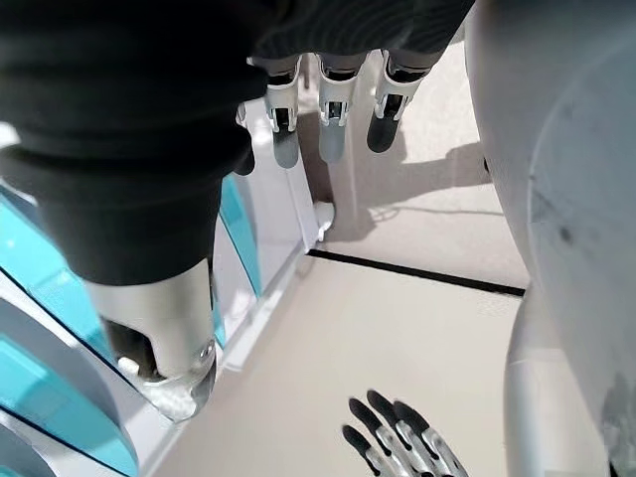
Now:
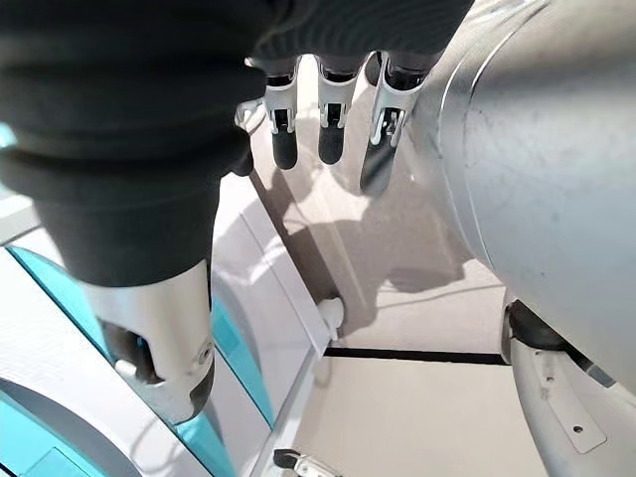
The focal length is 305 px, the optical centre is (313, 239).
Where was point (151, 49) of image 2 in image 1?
on the gripper
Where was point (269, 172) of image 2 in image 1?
hidden
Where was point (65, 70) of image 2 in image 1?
on the gripper
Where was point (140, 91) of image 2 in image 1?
on the gripper
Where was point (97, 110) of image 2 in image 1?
on the gripper
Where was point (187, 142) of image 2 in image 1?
on the gripper
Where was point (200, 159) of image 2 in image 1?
on the gripper
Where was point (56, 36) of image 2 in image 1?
on the gripper
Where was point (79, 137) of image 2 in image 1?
on the gripper
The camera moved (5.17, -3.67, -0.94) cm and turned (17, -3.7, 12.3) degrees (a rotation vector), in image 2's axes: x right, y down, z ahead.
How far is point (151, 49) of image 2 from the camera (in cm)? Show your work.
Match in image 1: it moves with the camera, so can't triangulate
Estimated depth ~ 4.0 cm
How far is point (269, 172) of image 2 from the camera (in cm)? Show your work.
Match in image 1: hidden, so can't triangulate
Estimated depth ~ 80.2 cm
